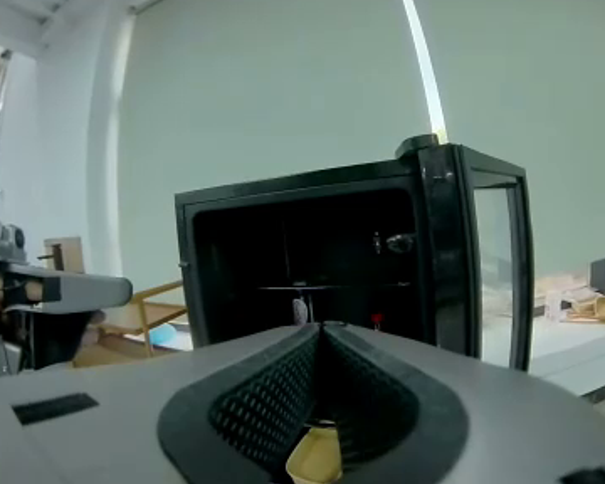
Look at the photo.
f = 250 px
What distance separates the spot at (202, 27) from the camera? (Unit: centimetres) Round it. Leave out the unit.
109
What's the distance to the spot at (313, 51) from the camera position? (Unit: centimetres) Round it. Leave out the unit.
96
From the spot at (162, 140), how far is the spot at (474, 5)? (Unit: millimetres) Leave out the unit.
1761
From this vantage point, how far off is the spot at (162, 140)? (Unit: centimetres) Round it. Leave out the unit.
123
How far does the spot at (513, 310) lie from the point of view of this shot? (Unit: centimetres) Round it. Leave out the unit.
45
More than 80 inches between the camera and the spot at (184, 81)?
No.
